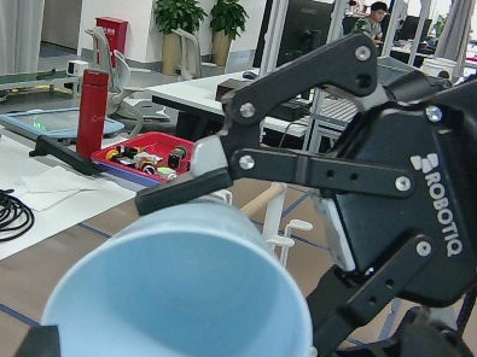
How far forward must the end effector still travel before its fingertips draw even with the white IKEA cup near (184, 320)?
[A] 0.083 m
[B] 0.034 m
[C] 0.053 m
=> [C] 0.053 m
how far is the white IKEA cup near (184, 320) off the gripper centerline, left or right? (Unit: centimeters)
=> 1.7 cm left
